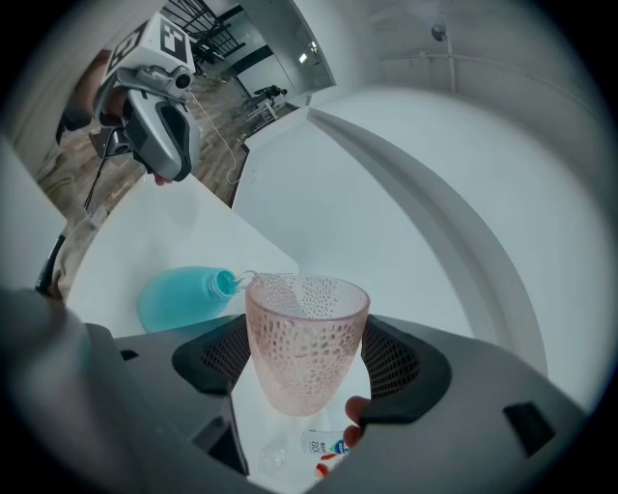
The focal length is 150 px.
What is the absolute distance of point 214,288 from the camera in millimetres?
113

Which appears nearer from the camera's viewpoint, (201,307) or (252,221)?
(201,307)

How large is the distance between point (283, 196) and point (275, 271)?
84.8 cm

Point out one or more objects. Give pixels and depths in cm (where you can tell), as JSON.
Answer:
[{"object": "translucent pink dimpled plastic cup", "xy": [307, 339], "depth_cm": 6.0}, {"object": "rounded teal plastic bottle", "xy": [179, 294], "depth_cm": 10.8}, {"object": "thin clear stream", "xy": [244, 274]}]

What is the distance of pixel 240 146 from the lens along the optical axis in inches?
94.82

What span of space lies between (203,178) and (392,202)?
71.64 inches

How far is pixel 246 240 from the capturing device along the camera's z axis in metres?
0.40

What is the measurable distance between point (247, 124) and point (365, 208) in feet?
14.25

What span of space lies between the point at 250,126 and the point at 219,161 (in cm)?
265.9

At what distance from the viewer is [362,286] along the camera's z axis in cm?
57.5

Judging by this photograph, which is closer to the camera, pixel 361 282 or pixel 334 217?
pixel 361 282

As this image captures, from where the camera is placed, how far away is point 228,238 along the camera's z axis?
0.33 meters

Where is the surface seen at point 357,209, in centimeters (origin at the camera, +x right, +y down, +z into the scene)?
(28.0, -19.9, 77.3)

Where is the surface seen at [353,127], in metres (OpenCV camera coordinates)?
(0.414, -1.050, 1.057)

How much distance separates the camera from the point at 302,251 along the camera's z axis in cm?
79.9

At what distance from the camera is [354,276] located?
61.1cm

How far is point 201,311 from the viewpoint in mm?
113
